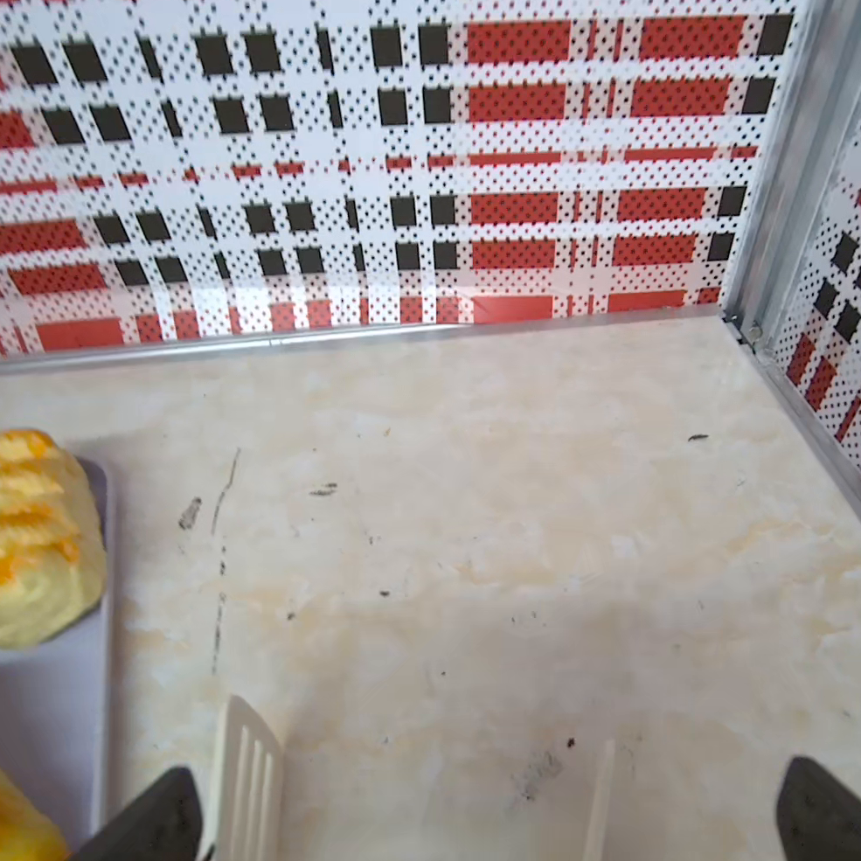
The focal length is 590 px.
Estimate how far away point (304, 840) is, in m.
0.23
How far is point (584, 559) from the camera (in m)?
0.31
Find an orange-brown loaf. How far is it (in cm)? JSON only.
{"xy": [19, 563], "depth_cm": 25.3}
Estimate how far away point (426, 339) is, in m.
0.45
